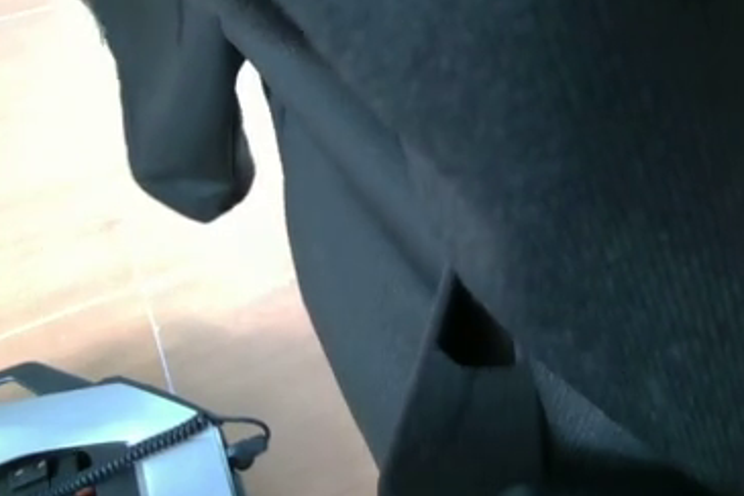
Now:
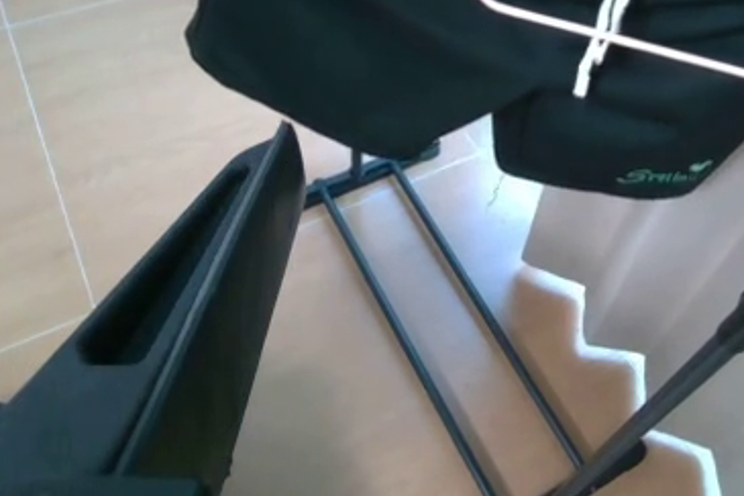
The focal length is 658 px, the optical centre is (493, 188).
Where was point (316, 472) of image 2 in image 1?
[352, 450]
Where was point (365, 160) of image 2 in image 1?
hidden
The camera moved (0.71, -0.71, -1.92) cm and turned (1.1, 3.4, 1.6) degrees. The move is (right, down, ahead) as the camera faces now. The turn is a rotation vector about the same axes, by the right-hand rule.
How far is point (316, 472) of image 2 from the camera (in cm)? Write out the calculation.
Match in image 1: (352, 450)
Lens distortion: small
With the camera's turn undone = (352, 450) rotated by (-1.1, -3.4, -1.6) degrees = (317, 473)
Disparity in x = 317 − 316 = 1 px, too small to triangulate
Depth by eye ≈ 112.0 cm
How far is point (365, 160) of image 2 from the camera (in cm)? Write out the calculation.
Match in image 1: hidden, so can't triangulate
Depth by eye ≈ 146.7 cm
